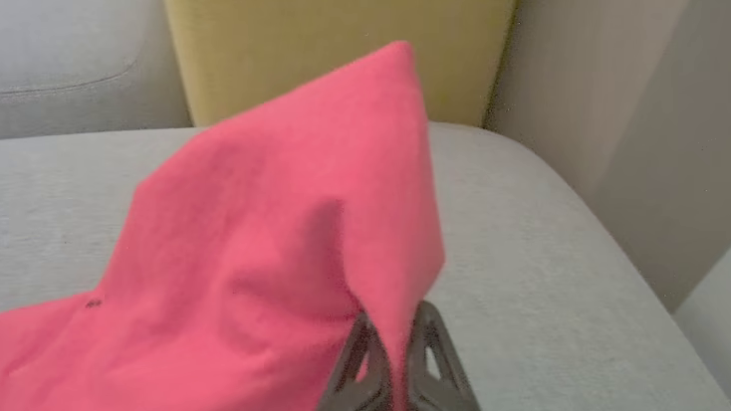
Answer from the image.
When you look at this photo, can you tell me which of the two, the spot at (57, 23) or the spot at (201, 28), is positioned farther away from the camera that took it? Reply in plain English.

The spot at (57, 23) is more distant.

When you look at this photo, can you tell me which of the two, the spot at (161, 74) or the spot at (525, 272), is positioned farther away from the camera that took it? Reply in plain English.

The spot at (161, 74) is more distant.

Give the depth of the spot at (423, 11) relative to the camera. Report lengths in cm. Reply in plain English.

The camera is 43.5 cm from the spot at (423, 11).

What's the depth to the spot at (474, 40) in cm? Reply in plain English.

Somewhere near 46.3 cm.

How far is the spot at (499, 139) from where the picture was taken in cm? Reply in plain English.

43.2 cm.

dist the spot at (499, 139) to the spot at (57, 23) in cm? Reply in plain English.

Close to 43.5 cm.

